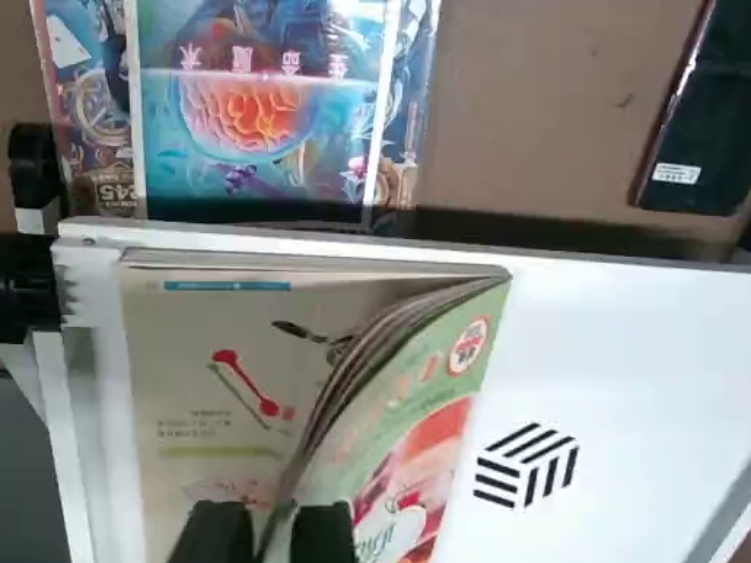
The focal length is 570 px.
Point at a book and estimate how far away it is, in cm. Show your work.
Pixel: (279, 110)
Endpoints: (133, 115), (425, 115)
Apparent size = 425 - 133 = 292 px
Actual size ≈ 16.4 cm
Depth = focal length × actual size / apparent size = 570 × 16.4 / 292 = 32.0 cm
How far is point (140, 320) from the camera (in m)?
0.24
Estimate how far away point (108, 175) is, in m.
0.33
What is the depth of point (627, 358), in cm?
29.3
